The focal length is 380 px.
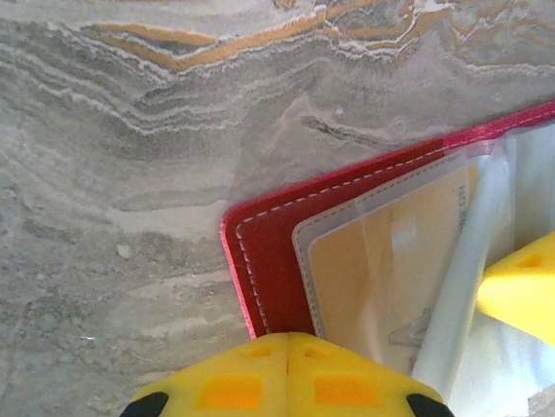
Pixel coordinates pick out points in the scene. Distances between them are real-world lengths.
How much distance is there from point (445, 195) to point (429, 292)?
0.026 meters

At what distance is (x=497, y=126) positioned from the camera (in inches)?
4.00

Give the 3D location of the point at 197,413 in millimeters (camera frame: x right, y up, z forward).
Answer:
(-12, -31, 58)

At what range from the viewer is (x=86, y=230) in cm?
7.1

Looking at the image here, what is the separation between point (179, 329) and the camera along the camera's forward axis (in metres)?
0.083

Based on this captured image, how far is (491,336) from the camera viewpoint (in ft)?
0.395

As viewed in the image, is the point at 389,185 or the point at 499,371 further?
the point at 499,371

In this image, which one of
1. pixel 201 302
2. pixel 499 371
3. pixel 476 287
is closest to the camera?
pixel 201 302

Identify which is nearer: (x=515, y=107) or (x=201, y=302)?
(x=201, y=302)

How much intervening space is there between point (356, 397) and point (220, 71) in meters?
0.066

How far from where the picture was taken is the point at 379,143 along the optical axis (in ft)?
0.296

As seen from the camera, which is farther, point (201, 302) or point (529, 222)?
point (529, 222)

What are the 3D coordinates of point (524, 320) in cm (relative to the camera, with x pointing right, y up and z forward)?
(7.1, -3.2, 10.8)

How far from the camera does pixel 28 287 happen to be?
0.070 m

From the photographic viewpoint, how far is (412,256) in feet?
0.320

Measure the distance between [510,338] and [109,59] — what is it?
14.0cm

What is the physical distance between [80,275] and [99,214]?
0.49 inches

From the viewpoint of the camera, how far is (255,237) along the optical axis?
0.272 ft

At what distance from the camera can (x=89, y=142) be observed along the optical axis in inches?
2.65

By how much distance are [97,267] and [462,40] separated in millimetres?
97

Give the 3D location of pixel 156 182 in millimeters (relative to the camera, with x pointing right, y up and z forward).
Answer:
(-23, 5, 73)

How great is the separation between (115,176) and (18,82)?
0.021m

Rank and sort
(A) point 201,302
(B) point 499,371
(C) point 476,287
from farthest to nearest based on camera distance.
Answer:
(B) point 499,371, (C) point 476,287, (A) point 201,302
